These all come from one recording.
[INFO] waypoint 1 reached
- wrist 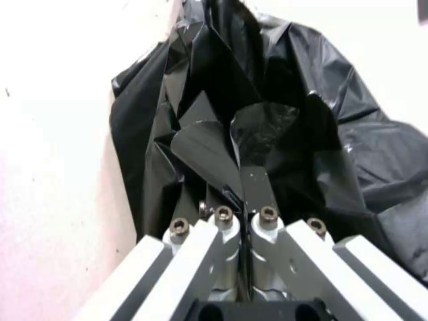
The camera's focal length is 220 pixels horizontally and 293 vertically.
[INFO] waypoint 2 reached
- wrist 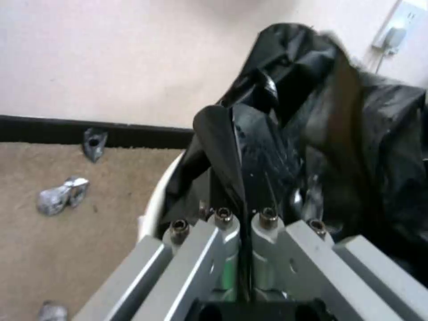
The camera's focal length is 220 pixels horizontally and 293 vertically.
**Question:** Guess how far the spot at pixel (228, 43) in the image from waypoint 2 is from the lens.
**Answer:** 46.6 cm

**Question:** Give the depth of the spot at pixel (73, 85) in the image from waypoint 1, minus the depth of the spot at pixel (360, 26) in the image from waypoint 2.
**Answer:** -26.4 cm

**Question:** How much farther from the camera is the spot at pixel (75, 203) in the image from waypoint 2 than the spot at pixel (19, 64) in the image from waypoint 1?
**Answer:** 24.1 cm

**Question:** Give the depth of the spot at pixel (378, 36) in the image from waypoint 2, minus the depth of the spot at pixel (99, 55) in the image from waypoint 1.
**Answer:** 28.3 cm

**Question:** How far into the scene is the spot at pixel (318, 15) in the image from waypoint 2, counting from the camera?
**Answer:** 46.3 cm

